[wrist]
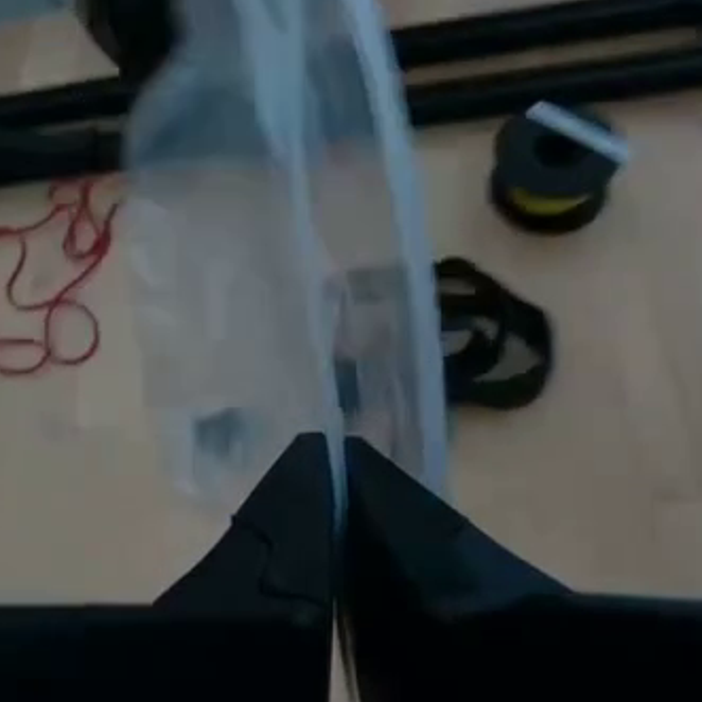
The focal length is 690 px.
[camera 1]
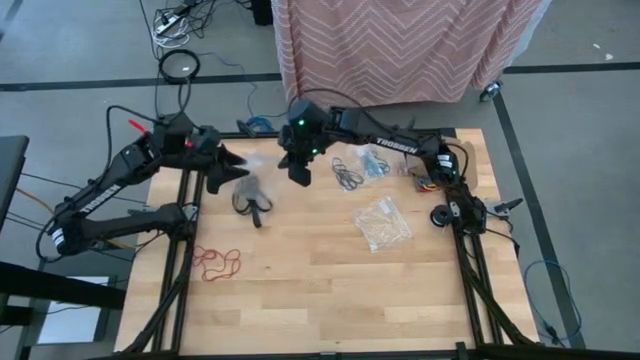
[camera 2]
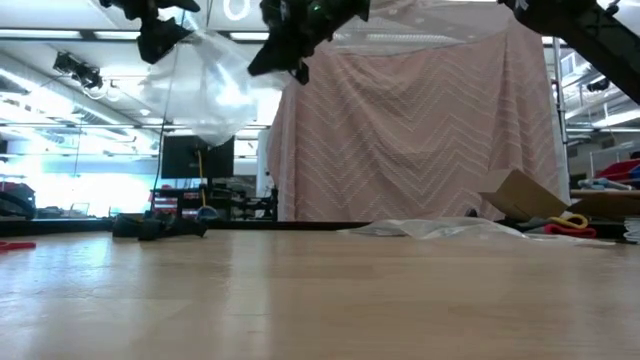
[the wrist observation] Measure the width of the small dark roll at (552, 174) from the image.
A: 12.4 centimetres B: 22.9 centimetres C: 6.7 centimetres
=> C
